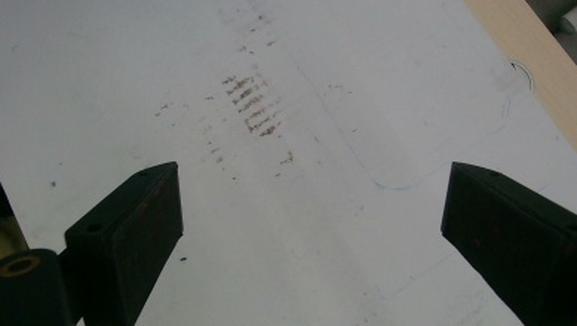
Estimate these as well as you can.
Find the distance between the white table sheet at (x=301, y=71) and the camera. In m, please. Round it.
0.33 meters
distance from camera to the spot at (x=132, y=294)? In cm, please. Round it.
7 centimeters
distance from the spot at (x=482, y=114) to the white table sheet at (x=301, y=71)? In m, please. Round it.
0.19 meters
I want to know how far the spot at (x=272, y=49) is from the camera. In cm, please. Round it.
33 centimeters
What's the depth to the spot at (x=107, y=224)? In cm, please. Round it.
6 centimeters
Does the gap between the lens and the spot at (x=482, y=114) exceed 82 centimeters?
Nope
